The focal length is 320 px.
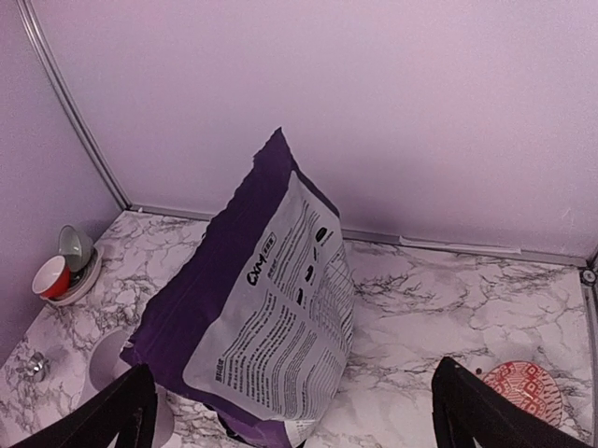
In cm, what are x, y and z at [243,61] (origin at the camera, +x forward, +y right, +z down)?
(46.6, -7.6, -25.5)

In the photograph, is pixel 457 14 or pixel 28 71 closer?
pixel 457 14

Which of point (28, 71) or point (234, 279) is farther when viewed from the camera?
point (28, 71)

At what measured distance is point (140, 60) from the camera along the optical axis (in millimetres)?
532

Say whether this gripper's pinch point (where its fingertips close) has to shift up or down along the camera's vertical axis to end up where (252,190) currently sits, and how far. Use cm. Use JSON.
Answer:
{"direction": "up", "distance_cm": 7.7}

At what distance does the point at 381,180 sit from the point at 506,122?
0.227m

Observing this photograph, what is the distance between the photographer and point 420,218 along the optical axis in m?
0.539

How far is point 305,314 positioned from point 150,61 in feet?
1.763

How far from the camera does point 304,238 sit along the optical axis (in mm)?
316

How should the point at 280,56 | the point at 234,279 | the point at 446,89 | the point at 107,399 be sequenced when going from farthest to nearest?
the point at 280,56, the point at 446,89, the point at 234,279, the point at 107,399

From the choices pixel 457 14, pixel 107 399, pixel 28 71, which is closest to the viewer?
pixel 107 399

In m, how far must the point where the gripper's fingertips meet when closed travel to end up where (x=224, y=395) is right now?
0.130

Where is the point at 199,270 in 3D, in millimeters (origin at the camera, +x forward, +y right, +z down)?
(207, -61, 33)

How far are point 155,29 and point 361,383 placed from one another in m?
0.659

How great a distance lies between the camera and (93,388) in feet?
1.292

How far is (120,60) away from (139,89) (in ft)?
0.262

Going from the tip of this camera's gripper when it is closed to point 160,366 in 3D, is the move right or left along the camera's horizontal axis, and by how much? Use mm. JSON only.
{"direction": "left", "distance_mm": 80}

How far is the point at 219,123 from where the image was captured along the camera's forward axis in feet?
1.883

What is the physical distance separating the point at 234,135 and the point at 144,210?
42.8 cm

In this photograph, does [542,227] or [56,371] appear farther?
[56,371]

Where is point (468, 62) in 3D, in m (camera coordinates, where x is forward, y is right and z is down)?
(0.336, 0.228, -0.204)

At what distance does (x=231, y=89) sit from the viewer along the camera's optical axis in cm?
51.1

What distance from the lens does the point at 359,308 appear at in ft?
1.565

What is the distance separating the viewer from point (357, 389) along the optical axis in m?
0.383

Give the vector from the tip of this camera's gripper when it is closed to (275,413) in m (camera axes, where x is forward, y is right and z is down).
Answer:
(0.127, -0.013, 0.098)

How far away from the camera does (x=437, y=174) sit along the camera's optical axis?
46.8 centimetres

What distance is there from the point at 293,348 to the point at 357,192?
1.150 feet
